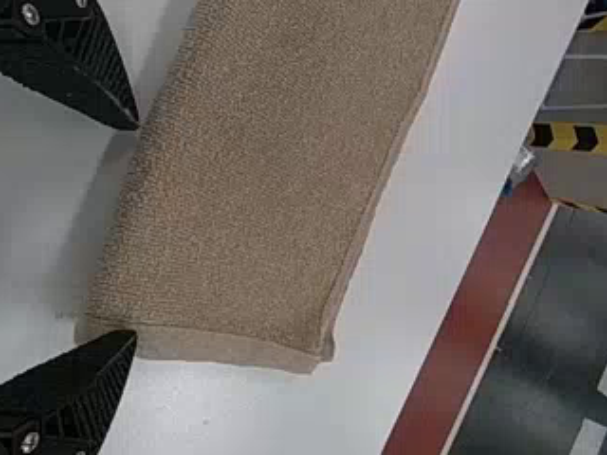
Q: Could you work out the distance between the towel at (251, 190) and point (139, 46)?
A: ~83 millimeters
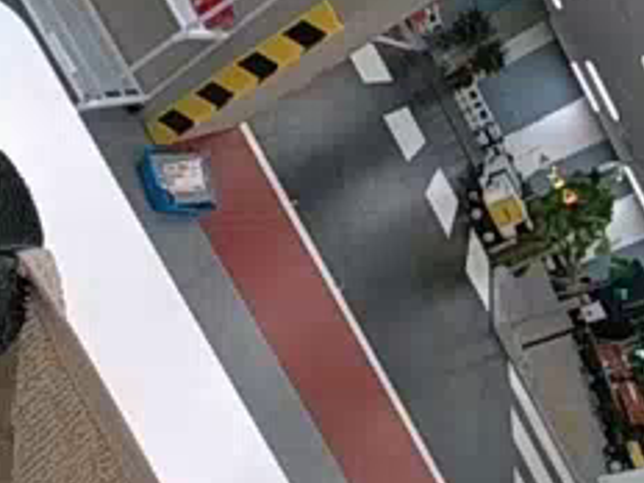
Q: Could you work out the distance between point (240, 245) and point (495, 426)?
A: ~3292 millimeters
